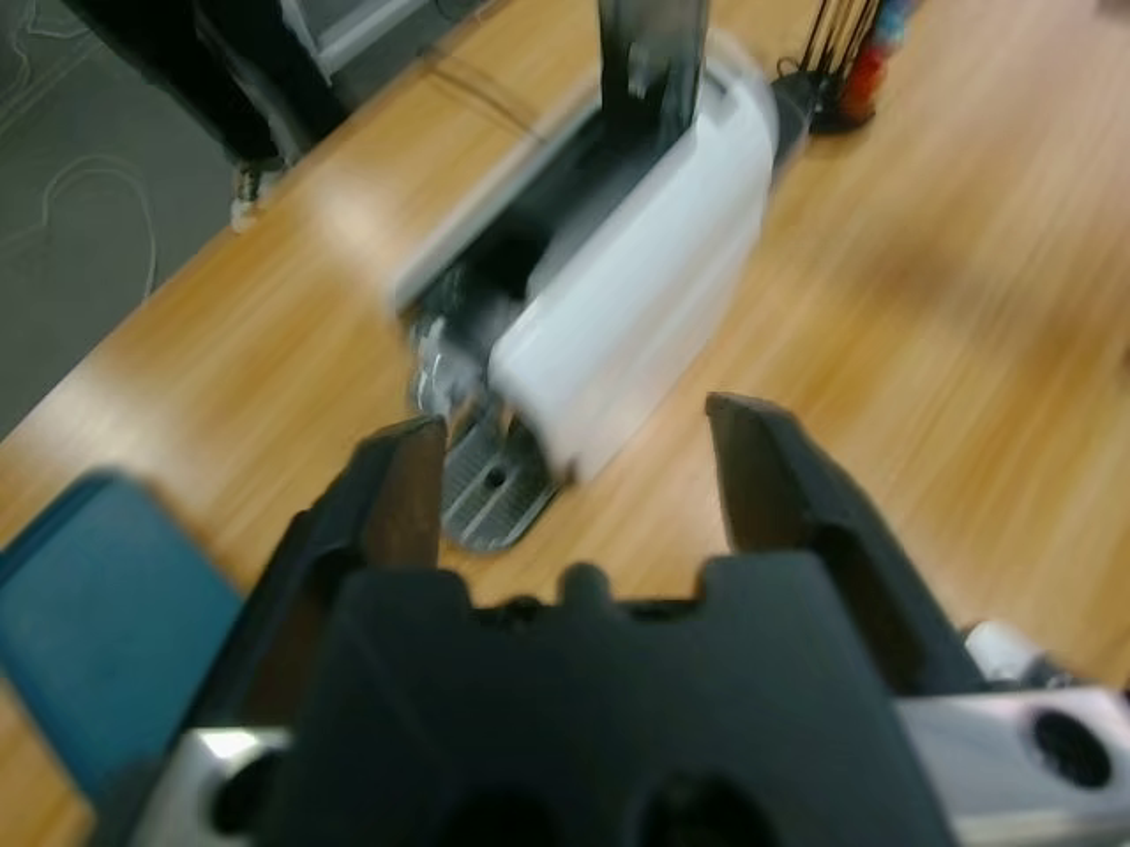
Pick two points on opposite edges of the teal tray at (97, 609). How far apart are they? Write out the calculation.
Real size ~ 16.6 cm
Edge pixels: (23, 702), (198, 546)
Apparent size = sqrt((198 - 23)**2 + (702 - 546)**2) = 234 px
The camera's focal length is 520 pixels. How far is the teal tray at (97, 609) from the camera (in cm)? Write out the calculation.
Depth = focal length * real size / apparent size = 520 * 16.6 / 234 = 36.9 cm
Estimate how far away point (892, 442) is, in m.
0.40
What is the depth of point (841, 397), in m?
0.41
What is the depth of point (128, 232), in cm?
142.7
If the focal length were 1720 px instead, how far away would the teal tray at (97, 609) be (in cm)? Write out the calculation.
Depth = focal length * real size / apparent size = 1720 * 16.6 / 234 = 122.0 cm
